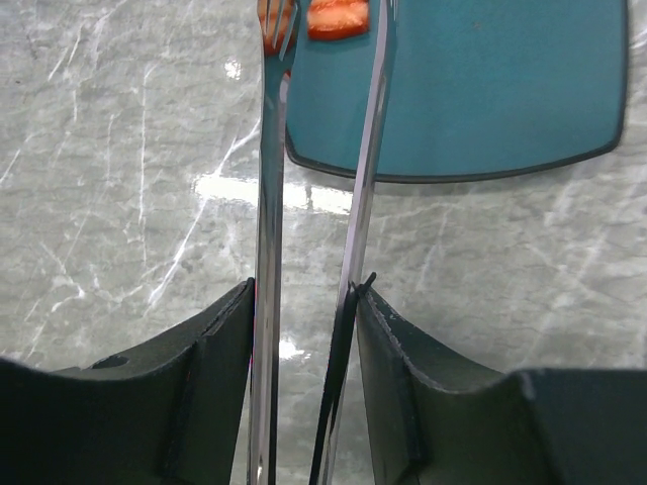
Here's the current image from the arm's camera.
jaw tips to the orange-red food at (334, 19) forward along the approach axis	151 mm.
distance from fingertips to the teal plate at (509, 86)	159 mm.
the orange-red food at (334, 19) lateral position vs fingertips	Right: 10 mm.
